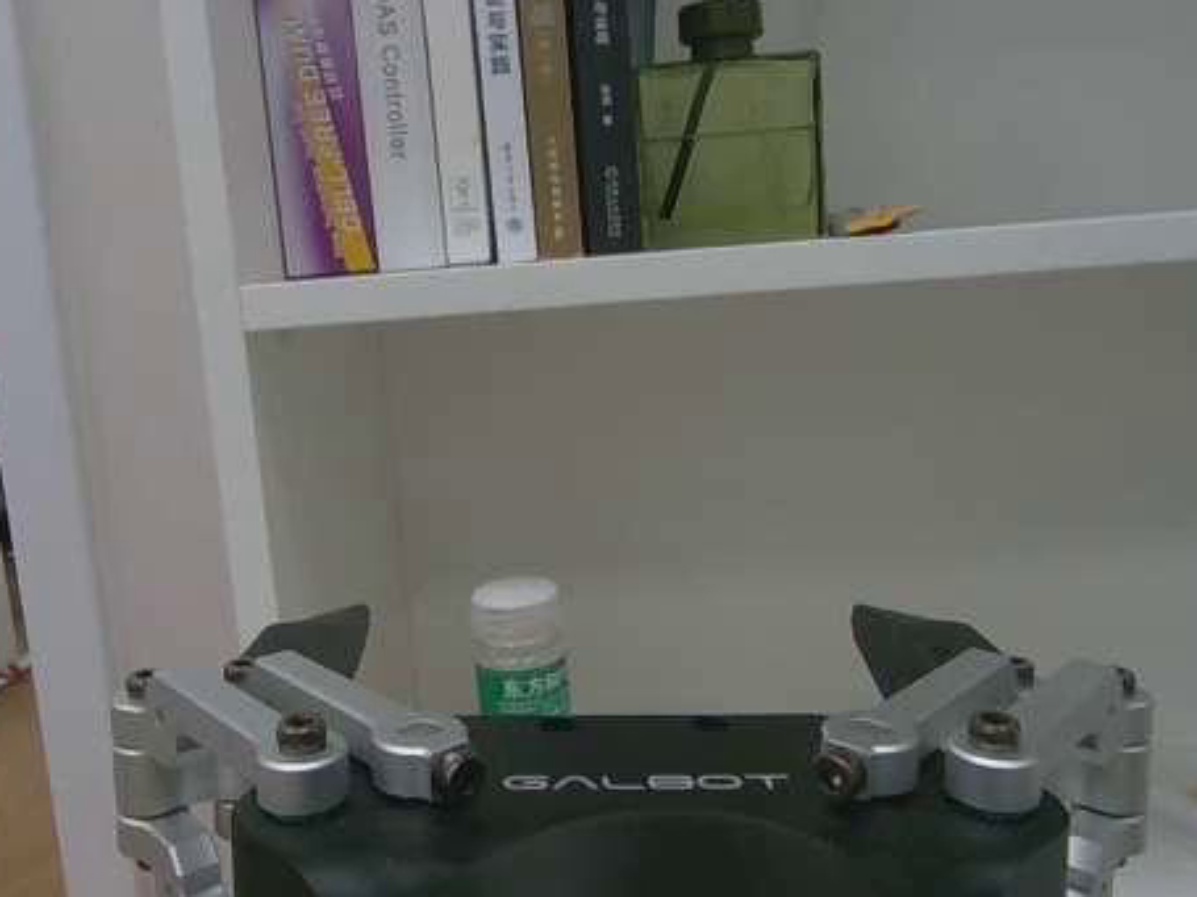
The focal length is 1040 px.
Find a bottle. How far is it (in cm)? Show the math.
Location: (516, 635)
Edge pixels: (476, 650), (565, 644)
Size in pixels = sqrt((565 - 476)^2 + (650 - 644)^2) = 89 px
Physical size ≈ 3.9 cm
Depth = focal length * physical size / size in pixels = 1040 * 3.9 / 89 = 45.6 cm
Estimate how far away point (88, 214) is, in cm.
66.2
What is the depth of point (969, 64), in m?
0.61
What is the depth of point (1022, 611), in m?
0.66
